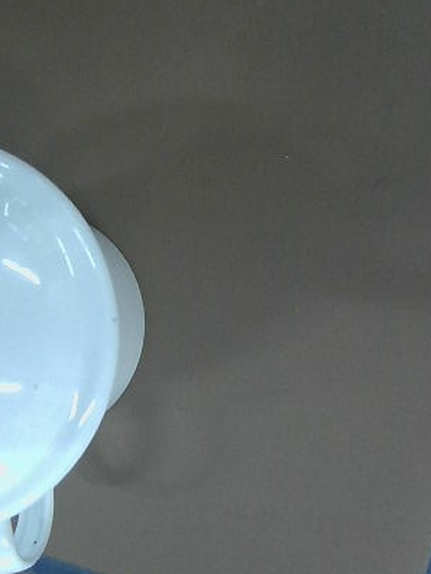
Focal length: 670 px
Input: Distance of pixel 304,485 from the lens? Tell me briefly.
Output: It's roughly 11.0 in from the lens.
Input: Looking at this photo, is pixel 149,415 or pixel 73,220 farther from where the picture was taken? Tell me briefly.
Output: It's pixel 149,415.
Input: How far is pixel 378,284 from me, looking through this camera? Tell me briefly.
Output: The camera is 11.0 in from pixel 378,284.
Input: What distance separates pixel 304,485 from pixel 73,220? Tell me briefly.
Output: That's roughly 6.3 in.
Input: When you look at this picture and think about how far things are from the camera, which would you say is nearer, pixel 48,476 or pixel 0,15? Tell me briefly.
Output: Pixel 48,476.
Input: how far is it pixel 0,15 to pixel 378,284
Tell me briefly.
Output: I'd say 7.8 in.
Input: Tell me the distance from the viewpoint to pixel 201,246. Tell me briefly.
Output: Somewhere near 11.2 in.
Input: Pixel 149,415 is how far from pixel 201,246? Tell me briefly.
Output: Straight line: 3.0 in.
